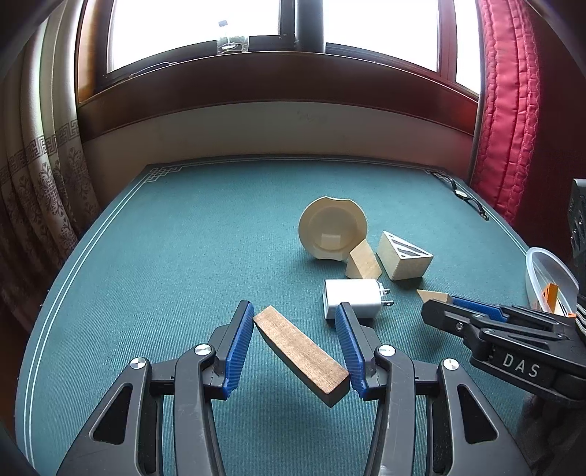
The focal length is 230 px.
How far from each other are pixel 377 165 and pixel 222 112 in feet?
1.149

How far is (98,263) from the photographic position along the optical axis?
0.670 feet

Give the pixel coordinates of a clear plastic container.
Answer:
[549,280]

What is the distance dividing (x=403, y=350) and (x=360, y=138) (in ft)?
1.483

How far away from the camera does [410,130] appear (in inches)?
17.43

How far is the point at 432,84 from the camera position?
1.186ft

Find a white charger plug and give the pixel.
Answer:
(352, 302)

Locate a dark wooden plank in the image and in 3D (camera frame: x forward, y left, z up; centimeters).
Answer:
(300, 350), at (9.6, -0.4, -4.7)

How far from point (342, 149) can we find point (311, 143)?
7.5 centimetres

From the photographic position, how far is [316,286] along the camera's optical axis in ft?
0.653

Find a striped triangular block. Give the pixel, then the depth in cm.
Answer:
[403,256], 18.7 cm

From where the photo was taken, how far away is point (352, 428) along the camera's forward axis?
10.7cm

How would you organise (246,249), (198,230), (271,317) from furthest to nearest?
(198,230), (246,249), (271,317)

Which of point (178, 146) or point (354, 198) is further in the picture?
point (178, 146)

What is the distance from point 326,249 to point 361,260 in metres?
0.037

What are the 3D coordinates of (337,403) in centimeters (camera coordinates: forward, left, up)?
(12.2, -3.0, -10.3)

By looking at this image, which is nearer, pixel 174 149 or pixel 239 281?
pixel 239 281

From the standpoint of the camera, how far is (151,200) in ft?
1.030

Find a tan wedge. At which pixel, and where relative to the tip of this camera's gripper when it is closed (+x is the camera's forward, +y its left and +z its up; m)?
[363,262], offset (0.068, -0.064, 0.022)

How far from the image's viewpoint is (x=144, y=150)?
40.8 centimetres

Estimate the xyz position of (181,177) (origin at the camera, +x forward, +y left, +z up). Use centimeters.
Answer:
(37.7, 21.2, 13.4)

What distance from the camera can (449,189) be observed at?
39.8 cm
